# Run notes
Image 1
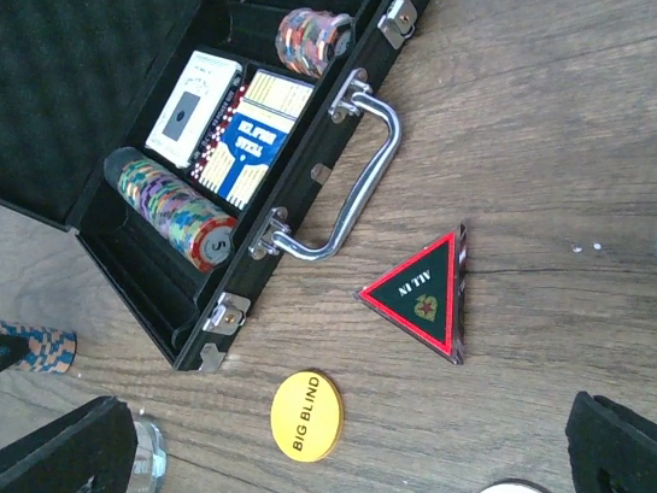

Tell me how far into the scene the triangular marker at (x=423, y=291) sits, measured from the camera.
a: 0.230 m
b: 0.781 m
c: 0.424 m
a
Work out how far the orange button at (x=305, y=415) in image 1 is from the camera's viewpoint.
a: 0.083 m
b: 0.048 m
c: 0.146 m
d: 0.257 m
d
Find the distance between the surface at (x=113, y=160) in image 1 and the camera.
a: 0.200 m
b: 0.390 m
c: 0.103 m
b
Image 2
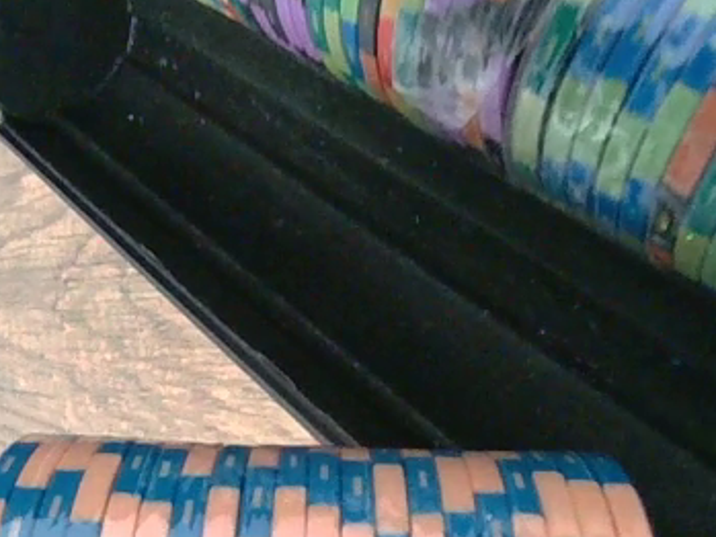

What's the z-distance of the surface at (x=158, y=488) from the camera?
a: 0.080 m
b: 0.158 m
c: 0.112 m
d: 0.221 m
a
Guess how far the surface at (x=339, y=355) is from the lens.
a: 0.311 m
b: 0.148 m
b
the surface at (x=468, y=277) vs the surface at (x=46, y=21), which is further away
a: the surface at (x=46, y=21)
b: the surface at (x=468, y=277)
a
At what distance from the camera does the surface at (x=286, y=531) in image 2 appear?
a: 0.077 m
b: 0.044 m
a
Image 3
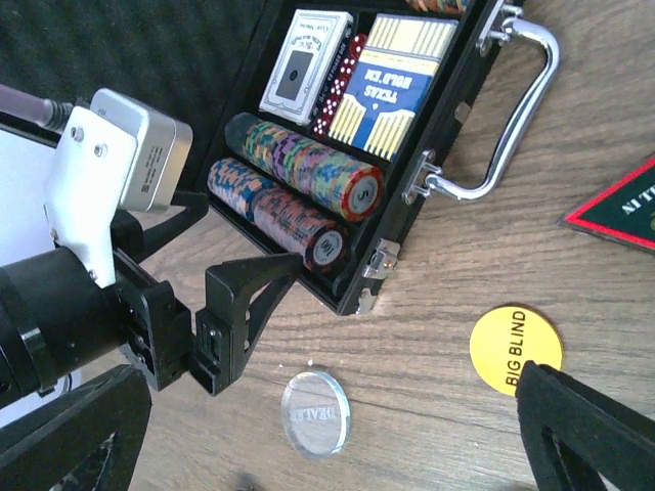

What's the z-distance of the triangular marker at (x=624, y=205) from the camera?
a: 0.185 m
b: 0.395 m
a
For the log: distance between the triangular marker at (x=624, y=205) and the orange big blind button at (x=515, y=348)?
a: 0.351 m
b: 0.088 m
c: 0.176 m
b
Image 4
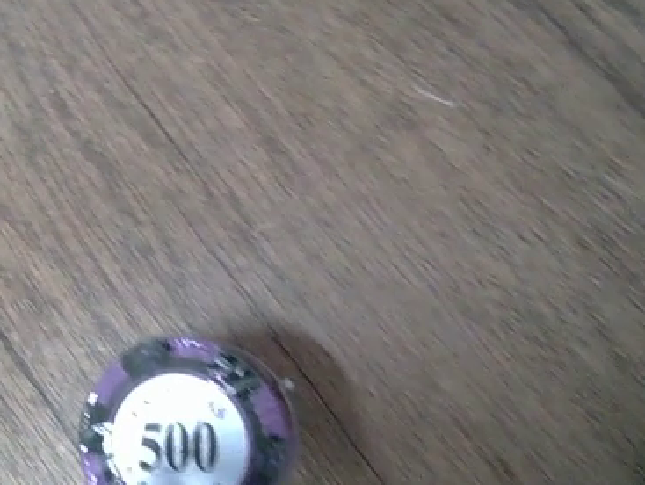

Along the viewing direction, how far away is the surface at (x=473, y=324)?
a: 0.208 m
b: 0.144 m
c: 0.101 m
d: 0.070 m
b
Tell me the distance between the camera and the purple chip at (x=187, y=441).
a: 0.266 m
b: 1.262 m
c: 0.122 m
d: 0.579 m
c
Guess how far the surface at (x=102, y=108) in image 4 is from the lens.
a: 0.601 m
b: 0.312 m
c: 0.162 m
c
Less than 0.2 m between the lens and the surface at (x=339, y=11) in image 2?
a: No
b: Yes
b
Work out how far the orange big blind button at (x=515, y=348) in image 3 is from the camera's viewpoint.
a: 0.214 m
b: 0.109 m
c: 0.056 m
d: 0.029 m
a
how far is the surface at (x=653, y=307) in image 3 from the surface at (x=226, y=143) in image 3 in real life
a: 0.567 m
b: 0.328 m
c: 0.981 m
b
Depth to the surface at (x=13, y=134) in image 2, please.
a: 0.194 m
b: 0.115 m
a
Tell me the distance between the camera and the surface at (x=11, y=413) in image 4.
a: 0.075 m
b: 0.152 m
b
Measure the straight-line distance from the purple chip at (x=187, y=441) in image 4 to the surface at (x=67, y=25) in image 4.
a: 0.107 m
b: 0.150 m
a
